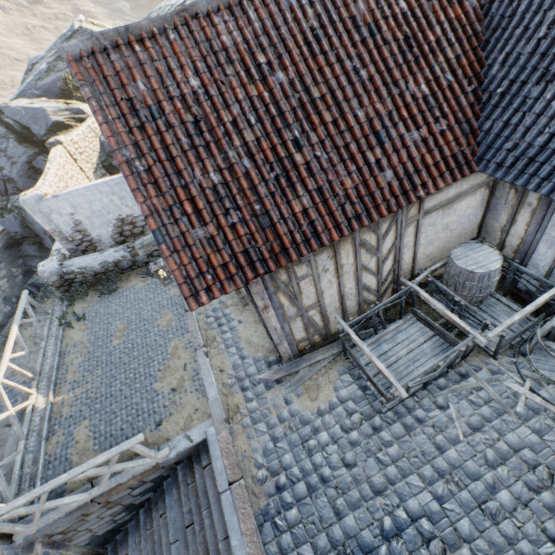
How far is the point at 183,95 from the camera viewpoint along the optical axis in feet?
15.1

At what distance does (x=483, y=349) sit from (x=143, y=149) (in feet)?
23.2

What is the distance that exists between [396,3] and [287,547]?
30.3 feet

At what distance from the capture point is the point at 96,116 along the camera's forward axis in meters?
4.42

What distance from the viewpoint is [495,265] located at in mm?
5724

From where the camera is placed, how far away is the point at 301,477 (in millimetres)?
5209

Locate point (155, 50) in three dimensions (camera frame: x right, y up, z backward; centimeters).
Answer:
(-189, 354, -463)

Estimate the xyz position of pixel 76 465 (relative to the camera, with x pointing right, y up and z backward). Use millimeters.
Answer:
(-4219, -3956, -6360)

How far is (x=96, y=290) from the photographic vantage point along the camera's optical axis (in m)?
10.3

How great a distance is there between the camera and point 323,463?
5268 millimetres

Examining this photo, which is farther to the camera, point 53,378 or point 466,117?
point 53,378

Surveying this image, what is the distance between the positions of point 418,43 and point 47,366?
11.5 m

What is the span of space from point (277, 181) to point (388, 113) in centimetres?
227

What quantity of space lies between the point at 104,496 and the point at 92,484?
37cm

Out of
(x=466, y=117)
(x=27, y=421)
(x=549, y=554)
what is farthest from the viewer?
(x=27, y=421)

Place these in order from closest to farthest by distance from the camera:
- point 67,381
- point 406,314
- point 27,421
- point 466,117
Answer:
point 466,117 → point 406,314 → point 27,421 → point 67,381

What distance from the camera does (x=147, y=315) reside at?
8.91 m

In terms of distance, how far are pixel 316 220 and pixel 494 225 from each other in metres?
4.38

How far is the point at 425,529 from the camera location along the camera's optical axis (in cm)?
438

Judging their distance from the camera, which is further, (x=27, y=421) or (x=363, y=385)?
(x=27, y=421)

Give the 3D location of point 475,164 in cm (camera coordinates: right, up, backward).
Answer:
(347, 198, -506)

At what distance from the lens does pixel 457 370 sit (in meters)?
5.75

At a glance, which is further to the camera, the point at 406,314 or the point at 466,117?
the point at 406,314
